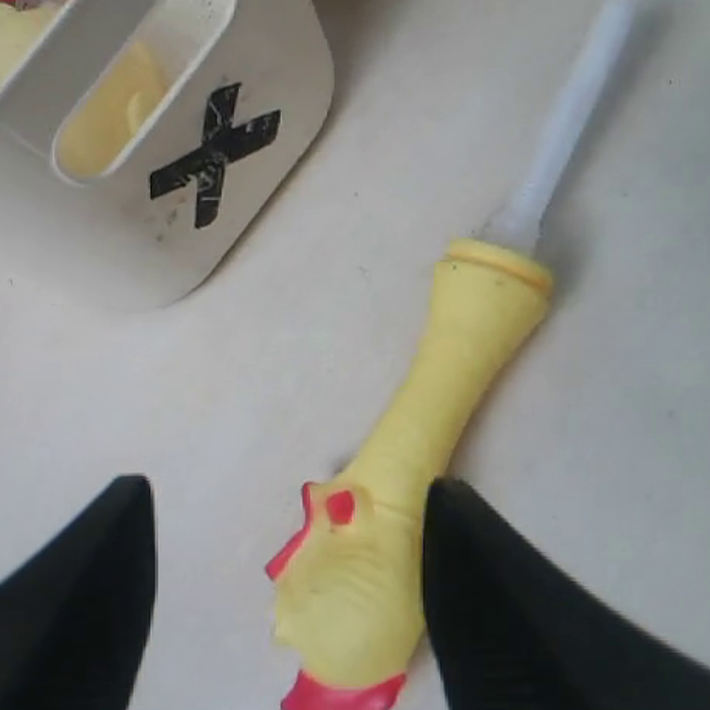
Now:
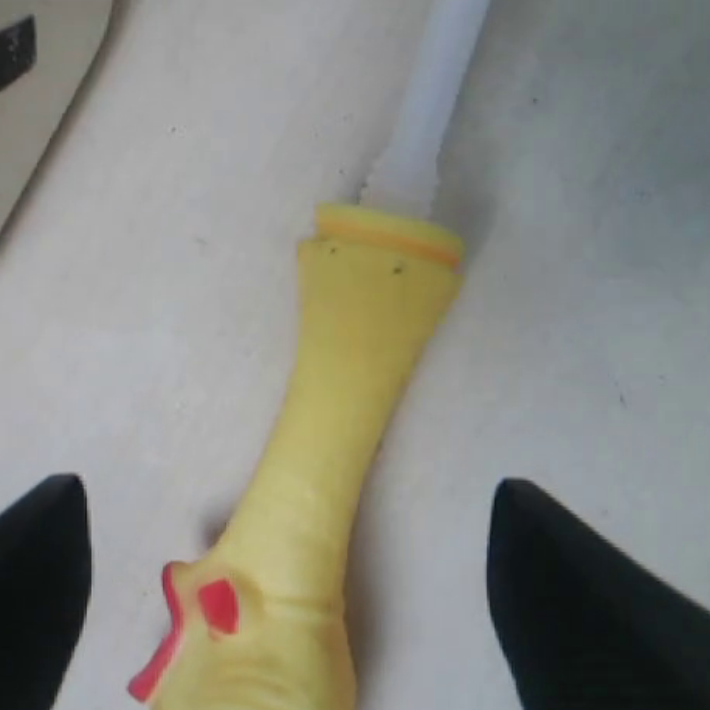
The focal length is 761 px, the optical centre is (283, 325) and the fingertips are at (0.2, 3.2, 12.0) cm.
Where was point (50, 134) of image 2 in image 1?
[273, 188]
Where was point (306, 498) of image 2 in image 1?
[413, 434]
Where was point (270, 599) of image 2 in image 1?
[378, 504]
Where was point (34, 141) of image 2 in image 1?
[263, 192]
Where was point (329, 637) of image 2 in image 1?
[417, 540]
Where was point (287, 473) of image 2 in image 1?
[402, 416]
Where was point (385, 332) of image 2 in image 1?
[485, 328]
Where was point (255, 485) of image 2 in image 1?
[378, 428]
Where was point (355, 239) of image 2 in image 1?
[472, 261]
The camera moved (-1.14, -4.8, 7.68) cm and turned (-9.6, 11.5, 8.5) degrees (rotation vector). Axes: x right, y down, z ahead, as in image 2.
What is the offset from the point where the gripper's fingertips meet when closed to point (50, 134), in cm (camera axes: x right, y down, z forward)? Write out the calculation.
In image 1: (273, 188)
Lens distortion: small
With the camera's turn undone = (273, 188) rotated by (9.6, -11.5, -8.5) degrees = (82, 61)
Disparity in y = 61 − 134 = -73 px
Pixels from centre = 61 − 325 = -264 px
Depth = (focal length × move down − pixels from centre × move ahead) ÷ disparity = (761 × (-4.8) − (-264) × 7.68) ÷ (-73) = (-3652.8 − (-2027.52)) ÷ (-73) = -1625.28 ÷ (-73) = 22.3 cm
Right of the camera = (x − centre x) × depth ÷ focal length = (50 − 283) × 22.3 ÷ 761 = -6.8 cm
Down from the camera = (y − centre y) × depth ÷ focal length = (134 − 325) × 22.3 ÷ 761 = -5.6 cm
Offset = (right, down, depth) − fingertips = (-6.8, -5.6, 22.3) − (0.2, 3.2, 12.0) = (-7.0, -8.8, 10.3) cm
Between the fingers? no
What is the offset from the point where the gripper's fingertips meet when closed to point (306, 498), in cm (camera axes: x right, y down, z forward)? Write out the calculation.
In image 1: (413, 434)
Lens distortion: small
With the camera's turn undone = (413, 434) rotated by (9.6, -11.5, -8.5) degrees = (264, 296)
Disparity in y = 296 − 498 = -202 px
Pixels from centre = 296 − 325 = -29 px
Depth = (focal length × move down − pixels from centre × move ahead) ÷ disparity = (761 × (-4.8) − (-29) × 7.68) ÷ (-202) = (-3652.8 − (-222.72)) ÷ (-202) = -3430.08 ÷ (-202) = 17.0 cm
Right of the camera = (x − centre x) × depth ÷ focal length = (306 − 283) × 17.0 ÷ 761 = 0.5 cm
Down from the camera = (y − centre y) × depth ÷ focal length = (498 − 325) × 17.0 ÷ 761 = 3.9 cm
Offset = (right, down, depth) − fingertips = (0.5, 3.9, 17.0) − (0.2, 3.2, 12.0) = (0.3, 0.7, 5.0) cm
Between the fingers? no
